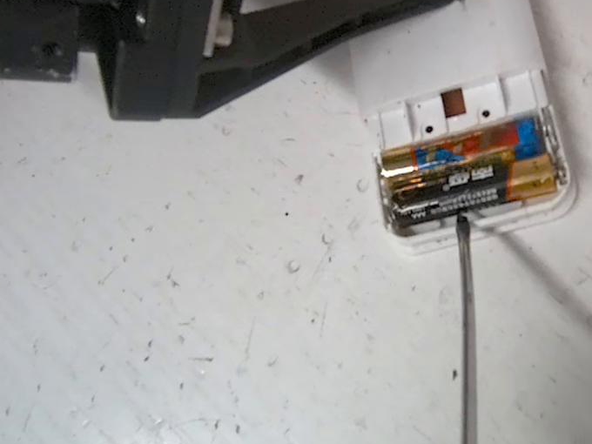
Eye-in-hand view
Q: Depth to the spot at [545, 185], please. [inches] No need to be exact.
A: 5 in.
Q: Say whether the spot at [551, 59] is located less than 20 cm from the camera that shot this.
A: Yes.
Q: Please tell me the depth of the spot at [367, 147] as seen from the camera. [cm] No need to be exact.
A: 17 cm.
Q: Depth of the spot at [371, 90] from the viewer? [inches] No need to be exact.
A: 6 in.
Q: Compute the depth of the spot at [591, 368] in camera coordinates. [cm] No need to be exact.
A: 13 cm.
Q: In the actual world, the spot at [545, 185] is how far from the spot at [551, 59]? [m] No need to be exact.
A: 0.04 m.
